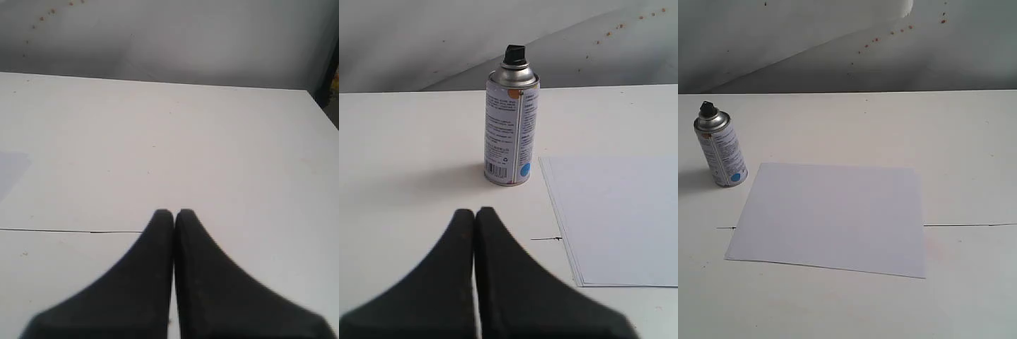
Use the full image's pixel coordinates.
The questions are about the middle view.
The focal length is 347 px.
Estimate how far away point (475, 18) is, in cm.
69.3
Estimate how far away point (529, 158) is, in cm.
41.9
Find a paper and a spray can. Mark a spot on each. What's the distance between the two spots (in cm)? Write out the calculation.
Paper: pixel (632, 216), depth ≈ 38.6 cm
Spray can: pixel (510, 127), depth ≈ 38.4 cm
Difference across the image ≈ 16.6 cm
Depth difference = 38.6 - 38.4 = 0.2 cm
Distance = √(difference across the image² + depth difference²) = √(16.6² + 0.2²) = 16.6 cm
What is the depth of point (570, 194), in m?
0.418
